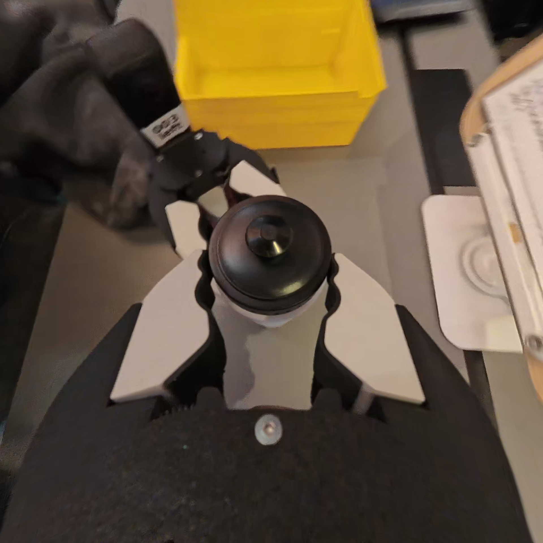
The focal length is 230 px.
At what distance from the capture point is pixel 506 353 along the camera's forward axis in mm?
298

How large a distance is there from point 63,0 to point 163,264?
30.07 inches

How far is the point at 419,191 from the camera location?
36.3 centimetres

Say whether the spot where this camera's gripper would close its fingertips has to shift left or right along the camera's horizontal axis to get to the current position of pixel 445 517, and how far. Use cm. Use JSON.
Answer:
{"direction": "right", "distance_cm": 3.0}

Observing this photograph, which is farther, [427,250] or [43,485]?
[427,250]

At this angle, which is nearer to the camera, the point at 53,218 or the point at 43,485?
the point at 43,485

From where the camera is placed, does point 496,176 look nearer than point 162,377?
No

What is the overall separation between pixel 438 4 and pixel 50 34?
658mm

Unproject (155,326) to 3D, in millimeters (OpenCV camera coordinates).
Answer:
(-39, 19, 77)

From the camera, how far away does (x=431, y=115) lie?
404 mm

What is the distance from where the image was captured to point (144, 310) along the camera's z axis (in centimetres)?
8.4

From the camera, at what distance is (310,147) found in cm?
38.7

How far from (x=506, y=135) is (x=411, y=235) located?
14.8cm

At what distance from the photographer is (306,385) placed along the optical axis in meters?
0.29

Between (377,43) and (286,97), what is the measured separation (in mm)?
340

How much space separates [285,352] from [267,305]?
0.21 metres

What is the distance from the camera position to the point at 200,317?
81mm

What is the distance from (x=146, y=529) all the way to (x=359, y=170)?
1.408 feet

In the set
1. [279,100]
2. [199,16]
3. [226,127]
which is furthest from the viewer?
[199,16]

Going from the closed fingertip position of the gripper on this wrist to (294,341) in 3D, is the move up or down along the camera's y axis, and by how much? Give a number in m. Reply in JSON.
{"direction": "down", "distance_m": 0.104}

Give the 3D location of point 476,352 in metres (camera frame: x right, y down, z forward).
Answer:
(0.269, 0.106, 0.299)

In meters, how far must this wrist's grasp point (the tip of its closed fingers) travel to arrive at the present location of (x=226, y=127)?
0.29

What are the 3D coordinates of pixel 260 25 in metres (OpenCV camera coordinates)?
(-0.019, -0.404, 0.374)

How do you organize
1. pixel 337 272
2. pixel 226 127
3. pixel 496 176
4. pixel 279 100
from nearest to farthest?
pixel 337 272 → pixel 496 176 → pixel 279 100 → pixel 226 127

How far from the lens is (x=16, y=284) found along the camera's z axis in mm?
373

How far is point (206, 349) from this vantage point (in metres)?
0.07

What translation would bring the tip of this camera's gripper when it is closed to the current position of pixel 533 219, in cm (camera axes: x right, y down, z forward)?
(22.5, -3.4, 5.2)
